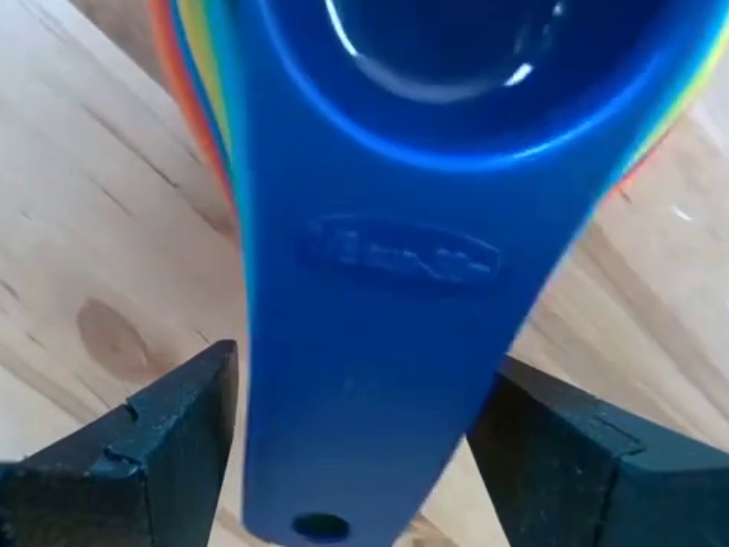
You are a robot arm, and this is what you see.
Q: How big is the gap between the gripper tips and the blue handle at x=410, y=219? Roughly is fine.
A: 5 cm.
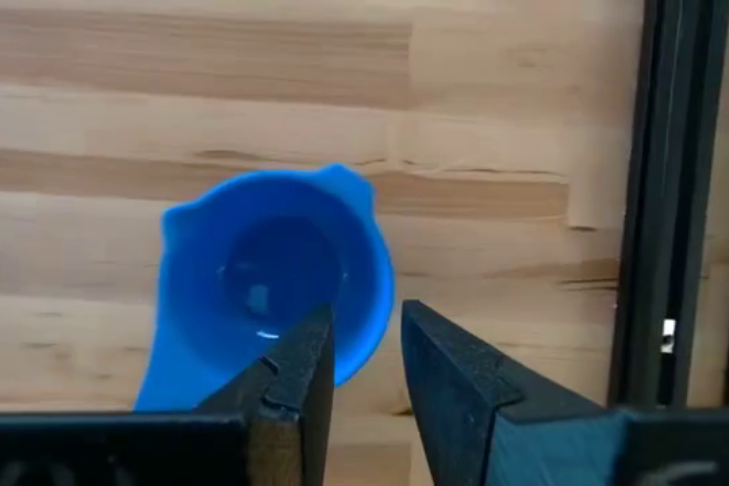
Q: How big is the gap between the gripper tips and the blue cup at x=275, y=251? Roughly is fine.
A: 8 cm.
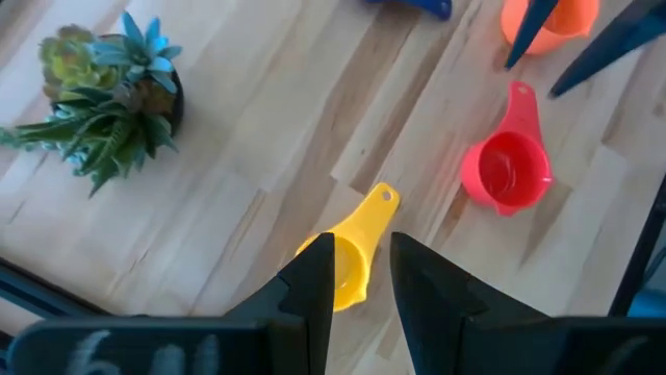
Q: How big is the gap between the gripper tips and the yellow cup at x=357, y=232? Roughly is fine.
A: 21 cm.
